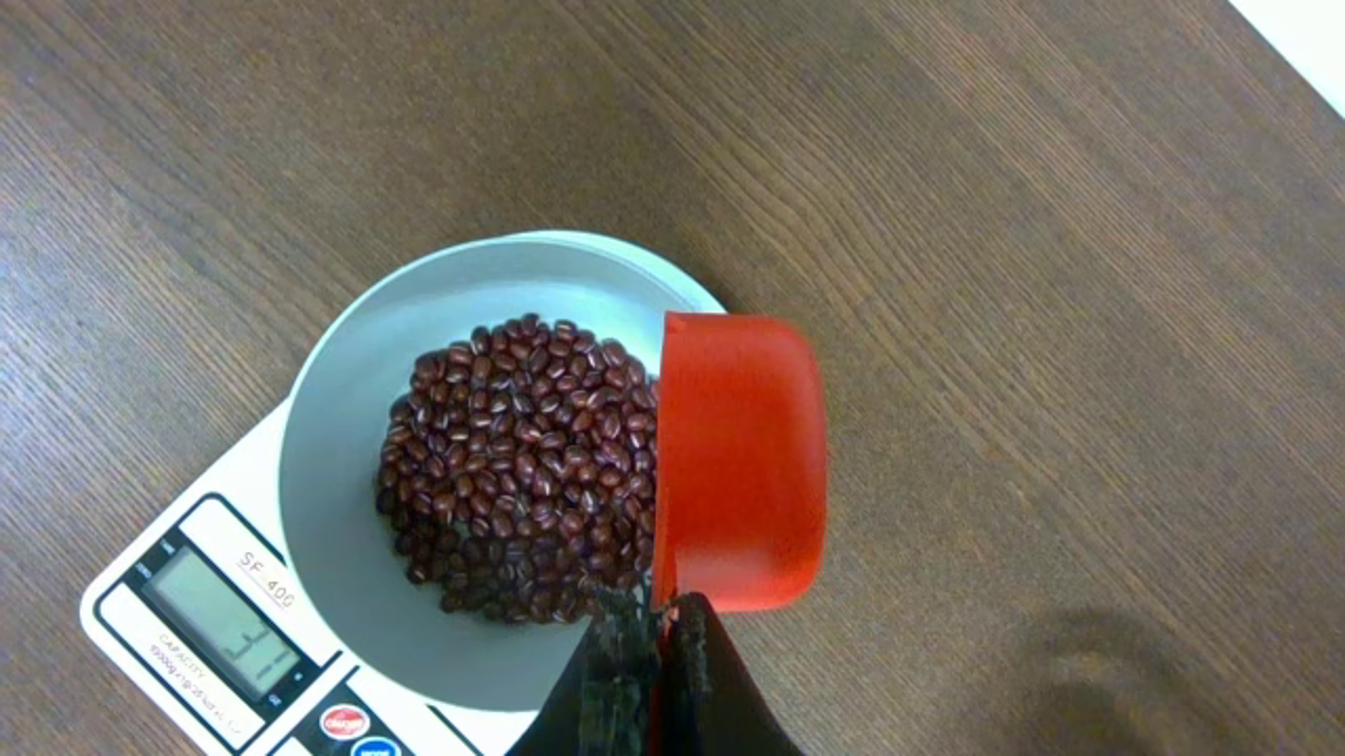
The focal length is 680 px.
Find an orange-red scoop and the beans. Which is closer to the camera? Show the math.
Orange-red scoop: at (736, 460), depth ≈ 11.4 cm
Beans: at (522, 463), depth ≈ 20.6 cm
Comparison: 11.4 < 20.6
Closer: orange-red scoop
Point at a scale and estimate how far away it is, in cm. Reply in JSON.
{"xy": [213, 612], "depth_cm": 21.9}
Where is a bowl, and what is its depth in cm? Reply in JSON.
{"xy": [326, 429], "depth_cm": 17.8}
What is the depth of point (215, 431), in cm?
24.3
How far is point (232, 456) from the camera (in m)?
0.222
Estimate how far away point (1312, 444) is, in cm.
30.0
